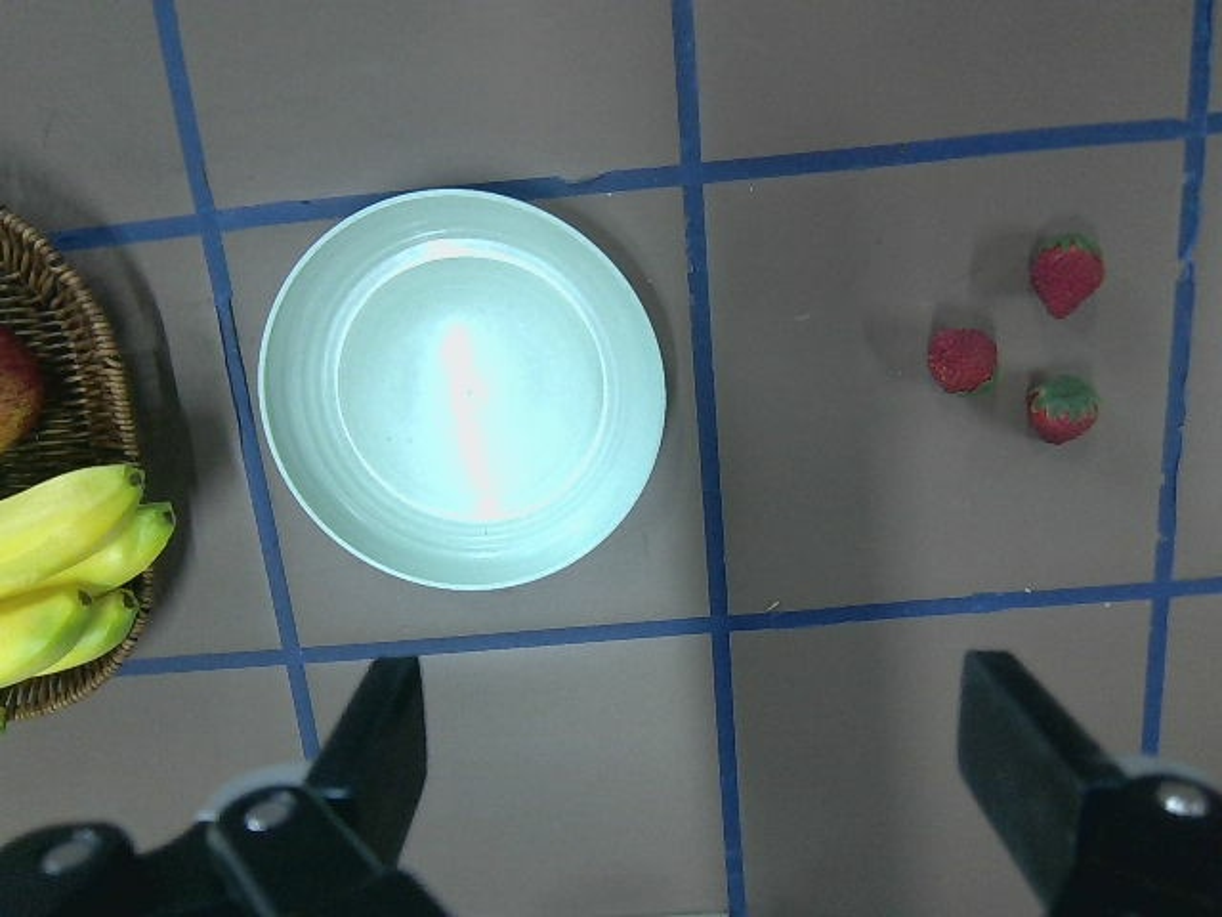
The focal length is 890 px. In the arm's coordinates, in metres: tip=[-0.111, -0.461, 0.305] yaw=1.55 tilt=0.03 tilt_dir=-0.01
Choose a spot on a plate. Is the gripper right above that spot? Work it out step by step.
Plate: at (464, 383)
Going straight down, the gripper lands at: (663, 395)
Gap right in the image ≈ -0.098 m
Gap up in the image ≈ 0.006 m
Image right, in the arm's axes = (cos(yaw), sin(yaw)) = (cos(1.55), sin(1.55)) = (0.021, 1.000)
Image up, in the arm's axes = (-sin(yaw), cos(yaw)) = (-1.000, 0.021)
Move = gap right * image right + gap up * image up = -0.098 * (0.021, 1.000) + 0.006 * (-1.000, 0.021) = (-0.008, -0.098) m
Target = tip + move = (-0.111, -0.461) + (-0.008, -0.098) = (-0.119, -0.559) m
Distance to move = sqrt((-0.008)^2 + (-0.098)^2) = 0.098 m
Lined up (within 0.02 m)? 0.098 >= 0.02, so no
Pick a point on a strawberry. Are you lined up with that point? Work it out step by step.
Strawberry: at (1066, 266)
Going straight down, the gripper lands at: (663, 395)
Gap right in the image ≈ 0.186 m
Gap up in the image ≈ 0.059 m
Image right, in the arm's axes = (cos(yaw), sin(yaw)) = (cos(1.55), sin(1.55)) = (0.021, 1.000)
Image up, in the arm's axes = (-sin(yaw), cos(yaw)) = (-1.000, 0.021)
Move = gap right * image right + gap up * image up = 0.186 * (0.021, 1.000) + 0.059 * (-1.000, 0.021) = (-0.055, 0.187) m
Target = tip + move = (-0.111, -0.461) + (-0.055, 0.187) = (-0.166, -0.274) m
Distance to move = sqrt((-0.055)^2 + 0.187^2) = 0.195 m
Lined up (within 0.02 m)? 0.195 >= 0.02, so no
